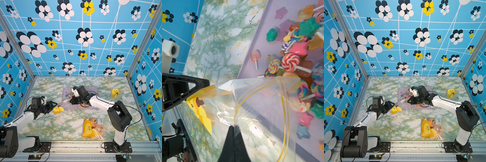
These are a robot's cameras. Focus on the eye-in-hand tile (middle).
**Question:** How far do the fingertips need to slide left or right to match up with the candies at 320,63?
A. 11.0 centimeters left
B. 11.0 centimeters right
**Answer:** B

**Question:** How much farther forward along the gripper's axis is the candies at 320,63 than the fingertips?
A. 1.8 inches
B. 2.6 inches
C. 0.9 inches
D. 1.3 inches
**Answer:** A

